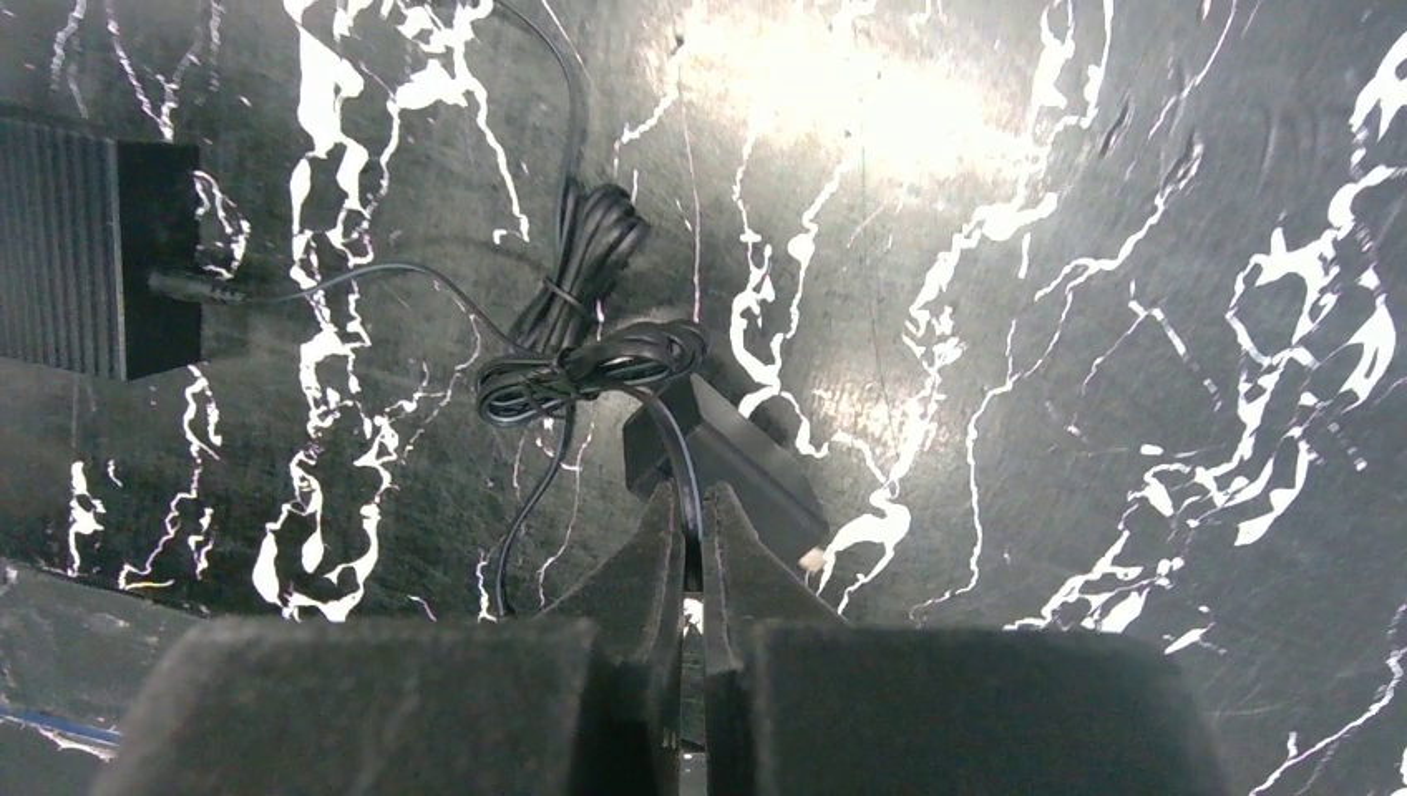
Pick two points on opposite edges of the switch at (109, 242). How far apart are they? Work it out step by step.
Real span ≈ 6.4 cm
Endpoints: (109, 140), (109, 378)
Span in pixels = 378 - 140 = 238 px
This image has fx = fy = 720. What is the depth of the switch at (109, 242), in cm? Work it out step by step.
Distance from the camera = focal length × real span / span in pixels = 720 × 6.4 / 238 = 19.4 cm
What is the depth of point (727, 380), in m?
0.220
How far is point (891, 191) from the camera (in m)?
0.202
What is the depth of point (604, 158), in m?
0.203
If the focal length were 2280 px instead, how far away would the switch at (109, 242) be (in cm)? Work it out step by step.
Distance from the camera = focal length × real span / span in pixels = 2280 × 6.4 / 238 = 61.3 cm
